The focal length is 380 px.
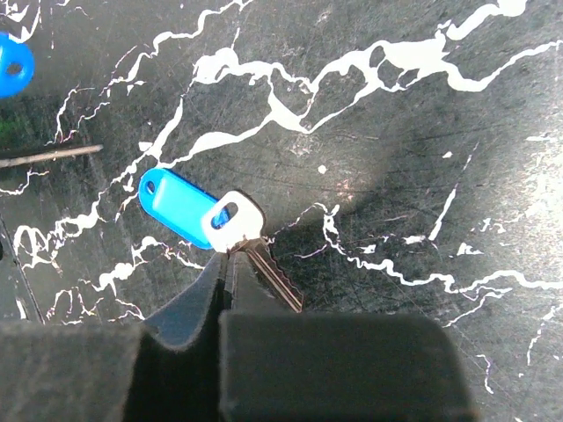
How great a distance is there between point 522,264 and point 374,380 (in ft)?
0.345

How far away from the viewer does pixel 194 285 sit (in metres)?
0.103

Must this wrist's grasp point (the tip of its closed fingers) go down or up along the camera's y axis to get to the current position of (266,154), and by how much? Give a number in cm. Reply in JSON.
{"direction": "up", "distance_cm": 4.0}

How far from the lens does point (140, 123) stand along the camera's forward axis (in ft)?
0.545

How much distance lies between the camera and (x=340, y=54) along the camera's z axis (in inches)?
4.95

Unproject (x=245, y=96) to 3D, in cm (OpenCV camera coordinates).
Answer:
(-1.4, -4.3, 14.2)

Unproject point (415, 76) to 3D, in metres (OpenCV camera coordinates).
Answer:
(0.040, -0.040, 0.118)

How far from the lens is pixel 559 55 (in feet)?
0.341

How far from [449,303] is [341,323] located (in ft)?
0.347

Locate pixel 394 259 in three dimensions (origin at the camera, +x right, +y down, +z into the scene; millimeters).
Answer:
(37, 16, 131)

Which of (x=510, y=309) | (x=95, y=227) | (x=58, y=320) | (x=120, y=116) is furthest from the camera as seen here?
(x=58, y=320)

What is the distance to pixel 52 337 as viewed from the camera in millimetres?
31

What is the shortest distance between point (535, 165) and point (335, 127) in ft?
0.189

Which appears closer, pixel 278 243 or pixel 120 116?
pixel 278 243

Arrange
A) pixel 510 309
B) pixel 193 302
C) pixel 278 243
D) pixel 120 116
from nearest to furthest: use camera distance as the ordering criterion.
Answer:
pixel 193 302 < pixel 510 309 < pixel 278 243 < pixel 120 116

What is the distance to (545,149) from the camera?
4.27 inches

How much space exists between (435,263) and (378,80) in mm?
61

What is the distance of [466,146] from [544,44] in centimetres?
3.0

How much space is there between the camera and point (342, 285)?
0.460ft

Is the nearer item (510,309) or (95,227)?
(510,309)

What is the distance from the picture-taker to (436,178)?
0.396ft

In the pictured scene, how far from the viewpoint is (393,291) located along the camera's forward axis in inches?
5.23

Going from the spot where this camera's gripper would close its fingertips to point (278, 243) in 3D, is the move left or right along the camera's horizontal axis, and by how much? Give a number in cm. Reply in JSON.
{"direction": "right", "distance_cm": 1.9}

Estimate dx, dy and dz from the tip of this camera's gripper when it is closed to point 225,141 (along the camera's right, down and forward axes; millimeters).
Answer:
(-1, -46, 2)

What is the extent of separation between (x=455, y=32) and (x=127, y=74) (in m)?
0.129

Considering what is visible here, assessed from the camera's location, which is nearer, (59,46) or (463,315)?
(463,315)

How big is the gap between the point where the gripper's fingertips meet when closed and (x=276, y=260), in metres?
0.019
